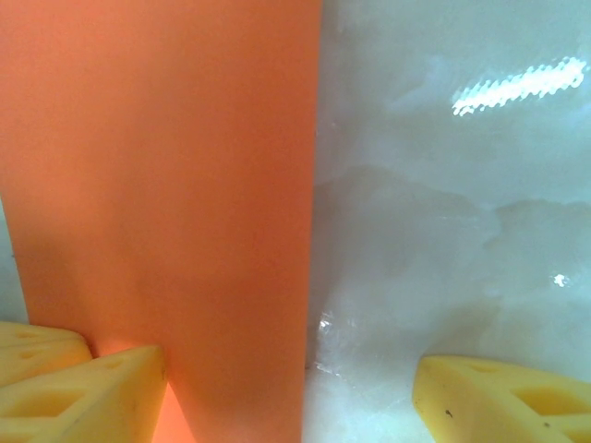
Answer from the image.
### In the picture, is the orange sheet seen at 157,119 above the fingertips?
Yes.

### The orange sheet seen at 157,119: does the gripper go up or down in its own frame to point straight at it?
Up.

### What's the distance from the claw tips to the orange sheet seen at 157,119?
Roughly 6.7 cm.

